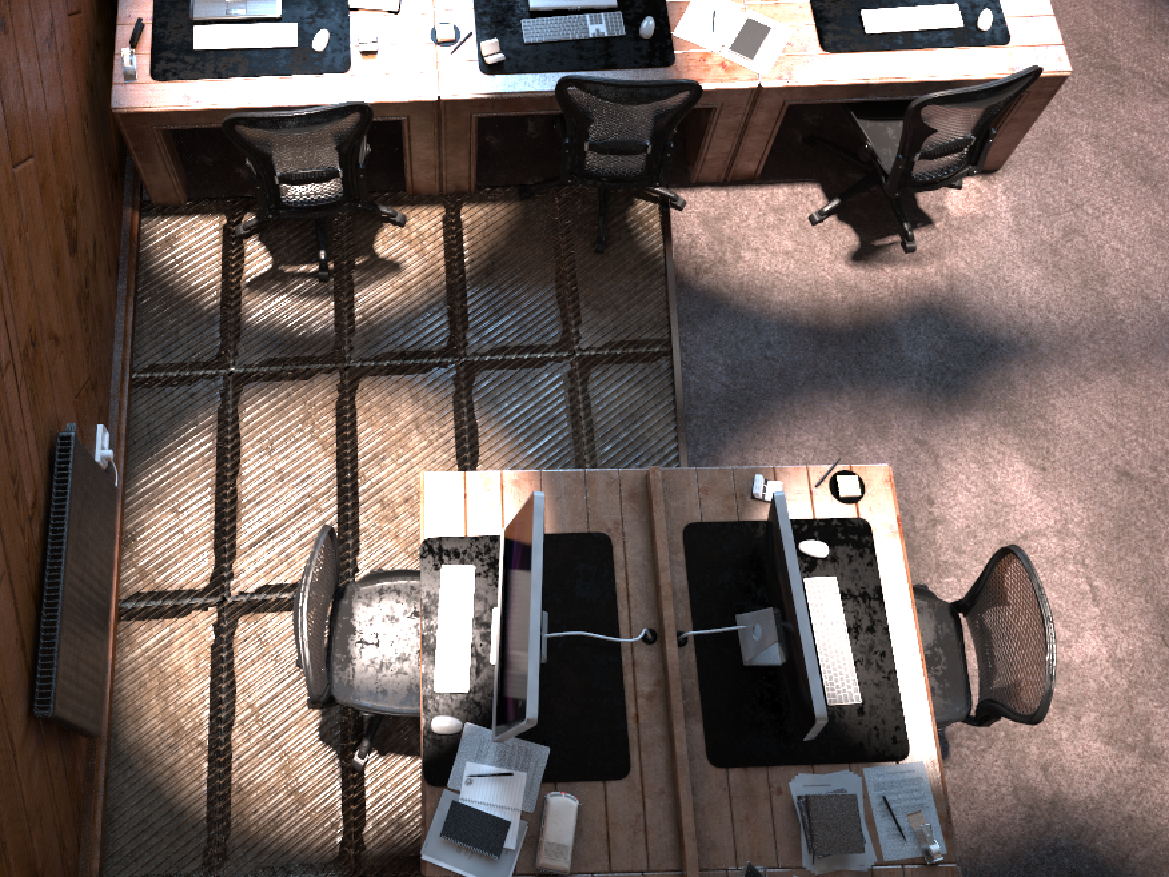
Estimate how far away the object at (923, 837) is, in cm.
382.9
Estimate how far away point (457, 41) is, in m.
5.094
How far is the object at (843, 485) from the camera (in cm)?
432.4
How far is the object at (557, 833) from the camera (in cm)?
379.7
